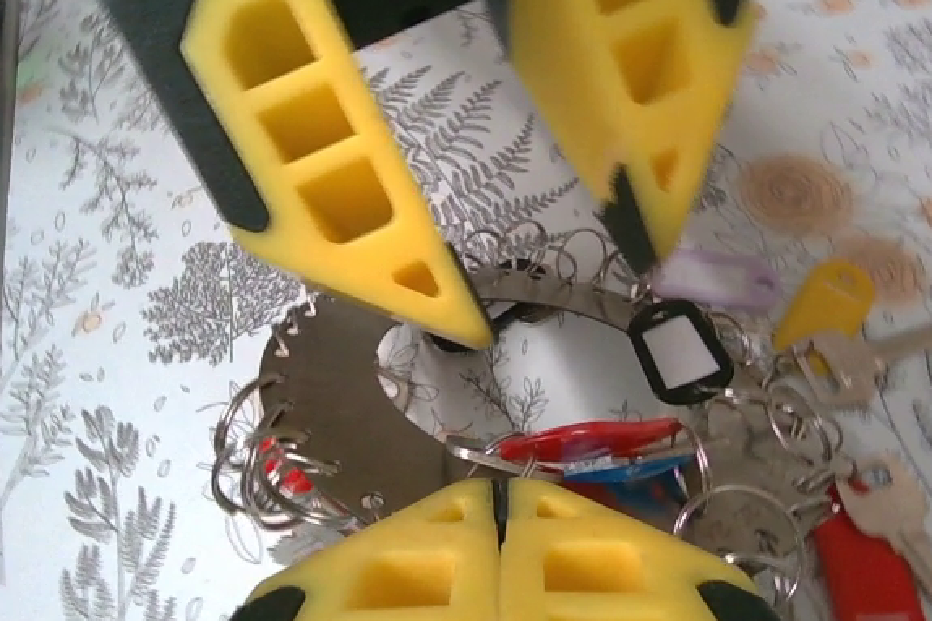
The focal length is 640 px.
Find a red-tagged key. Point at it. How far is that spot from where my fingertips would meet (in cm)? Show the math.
Where the fingertips would meet: at (499, 513), depth ~ 9.3 cm
Red-tagged key: at (869, 581), depth ~ 16.2 cm
Forward = object depth - fingertip depth = 16.2 - 9.3 = 6.9 cm
Right of the fingertips ~ 9.7 cm
Down from the fingertips ~ 4.5 cm
Straight-line distance = sqrt(forward**2 + right**2 + down**2) = sqrt(6.9**2 + 9.7**2 + 4.5**2) = 12.7 cm
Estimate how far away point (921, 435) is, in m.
0.19
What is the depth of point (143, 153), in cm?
30.0
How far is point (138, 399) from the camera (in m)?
0.23
